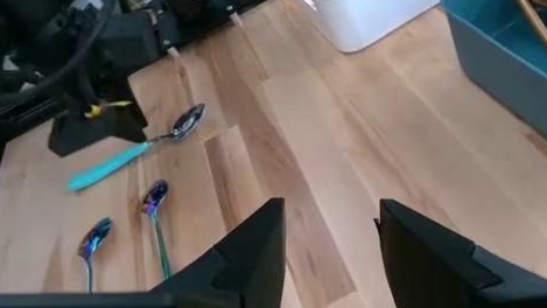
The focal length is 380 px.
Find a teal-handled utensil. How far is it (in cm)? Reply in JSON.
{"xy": [92, 175], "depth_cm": 45.4}
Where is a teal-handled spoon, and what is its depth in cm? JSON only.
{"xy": [155, 197], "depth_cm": 39.6}
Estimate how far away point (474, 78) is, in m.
0.351
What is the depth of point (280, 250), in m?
0.090
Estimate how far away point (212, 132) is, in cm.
44.2
